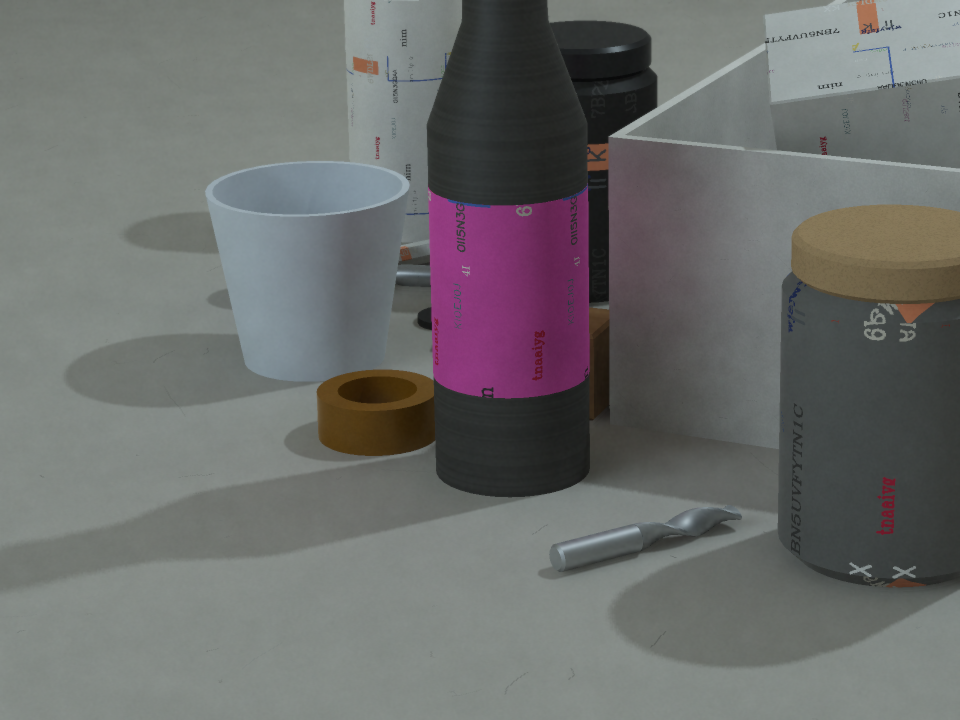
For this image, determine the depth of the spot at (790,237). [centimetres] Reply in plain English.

Roughly 106.0cm from the viewpoint.

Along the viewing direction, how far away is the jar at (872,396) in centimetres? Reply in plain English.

It's about 93.5cm away.

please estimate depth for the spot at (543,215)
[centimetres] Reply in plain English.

101.5cm.

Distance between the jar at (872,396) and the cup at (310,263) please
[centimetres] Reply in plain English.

29.9cm

